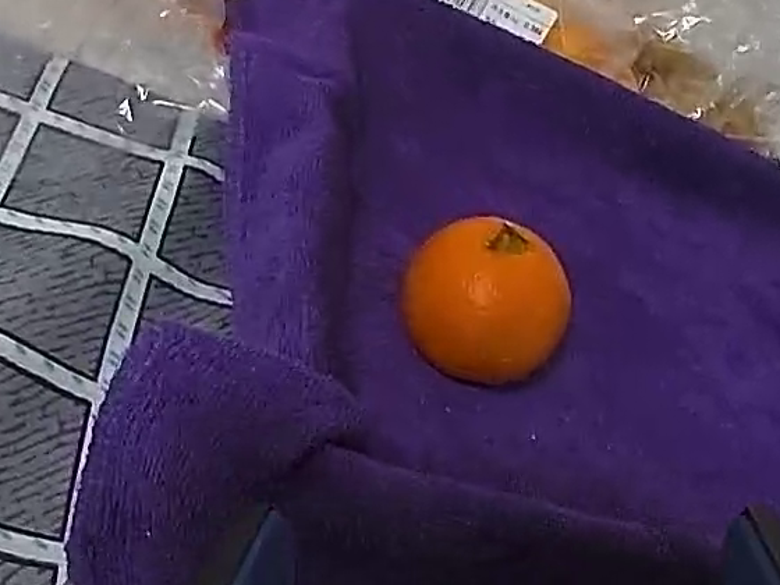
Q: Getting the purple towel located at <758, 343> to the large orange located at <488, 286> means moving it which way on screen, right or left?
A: Left.
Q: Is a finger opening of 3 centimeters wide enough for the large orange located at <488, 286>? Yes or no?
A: No.
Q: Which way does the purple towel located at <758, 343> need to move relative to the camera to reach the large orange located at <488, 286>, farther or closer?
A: Closer.
